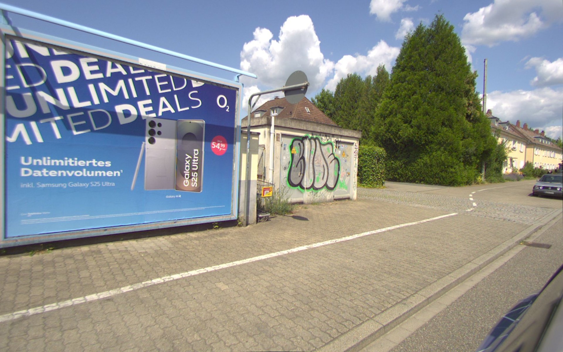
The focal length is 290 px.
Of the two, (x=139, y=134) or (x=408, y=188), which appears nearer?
(x=139, y=134)

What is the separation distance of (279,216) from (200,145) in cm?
301

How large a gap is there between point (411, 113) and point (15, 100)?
966 inches

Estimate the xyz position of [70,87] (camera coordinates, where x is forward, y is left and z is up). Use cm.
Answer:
(431, 307, 122)

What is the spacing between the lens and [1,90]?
3797 mm

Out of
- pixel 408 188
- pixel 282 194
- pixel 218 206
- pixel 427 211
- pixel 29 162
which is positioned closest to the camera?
pixel 29 162

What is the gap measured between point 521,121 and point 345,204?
69225mm

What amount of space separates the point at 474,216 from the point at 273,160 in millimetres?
6529

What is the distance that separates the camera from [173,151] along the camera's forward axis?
5.39 m

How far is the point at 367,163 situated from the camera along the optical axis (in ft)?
63.2

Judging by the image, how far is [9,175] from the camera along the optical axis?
12.9 feet

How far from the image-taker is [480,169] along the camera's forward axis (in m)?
24.7

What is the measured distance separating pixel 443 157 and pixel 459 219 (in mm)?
15775

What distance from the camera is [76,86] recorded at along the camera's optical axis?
4345mm

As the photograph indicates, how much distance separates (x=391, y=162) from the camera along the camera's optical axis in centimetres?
2543

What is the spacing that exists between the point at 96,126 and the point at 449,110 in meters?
24.7

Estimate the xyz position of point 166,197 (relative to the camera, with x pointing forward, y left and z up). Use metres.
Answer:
(5.37, 2.05, -0.44)

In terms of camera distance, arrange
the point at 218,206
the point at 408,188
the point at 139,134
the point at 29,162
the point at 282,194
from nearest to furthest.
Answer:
1. the point at 29,162
2. the point at 139,134
3. the point at 218,206
4. the point at 282,194
5. the point at 408,188

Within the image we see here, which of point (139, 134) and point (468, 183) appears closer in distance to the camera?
point (139, 134)

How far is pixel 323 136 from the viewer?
1016 cm

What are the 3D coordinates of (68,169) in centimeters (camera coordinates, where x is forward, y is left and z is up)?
(436, 313, 4)

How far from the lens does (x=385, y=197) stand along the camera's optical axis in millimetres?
13332

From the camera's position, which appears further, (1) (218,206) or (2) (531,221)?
(2) (531,221)
